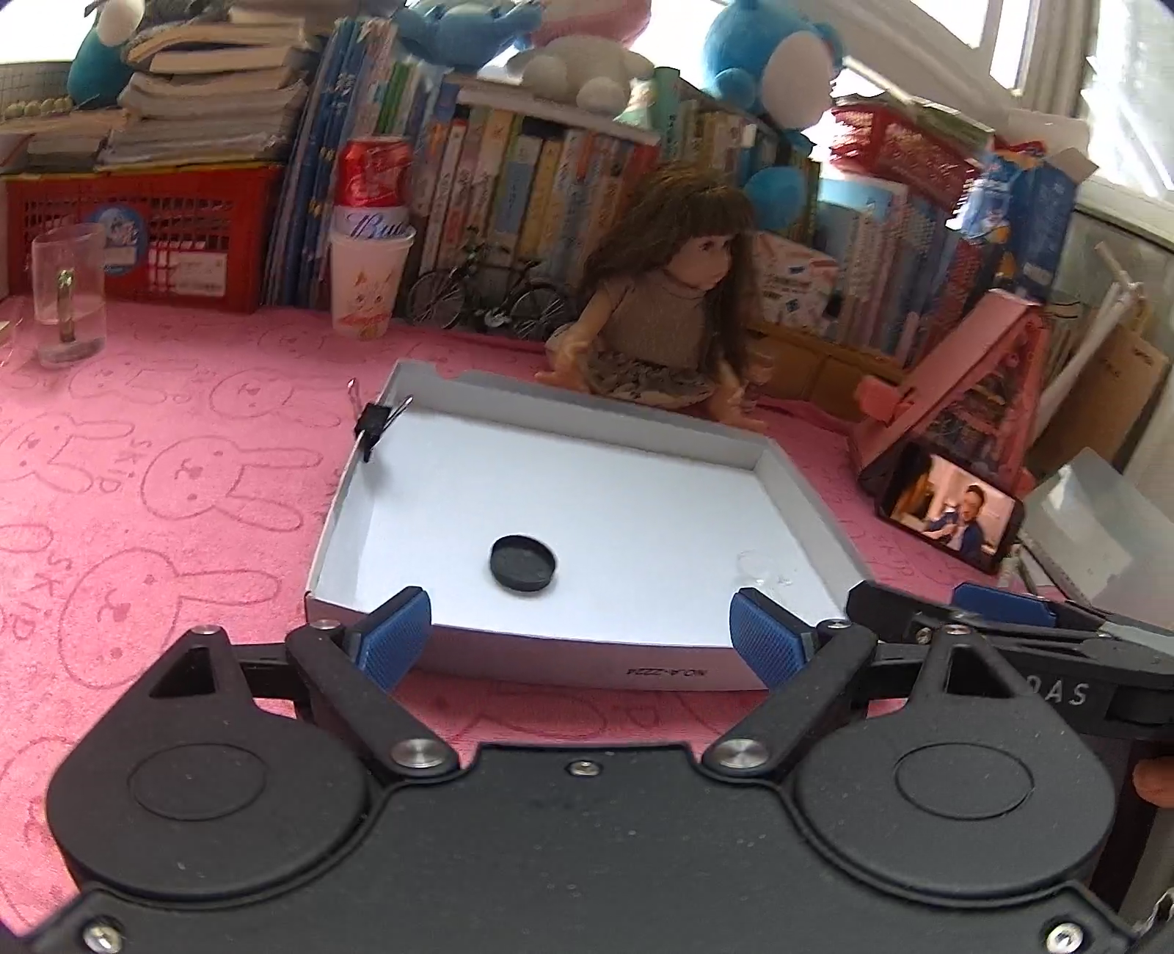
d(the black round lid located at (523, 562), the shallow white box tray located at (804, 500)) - 23 cm
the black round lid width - 3 cm
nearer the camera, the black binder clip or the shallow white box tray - the black binder clip
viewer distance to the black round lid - 28 cm
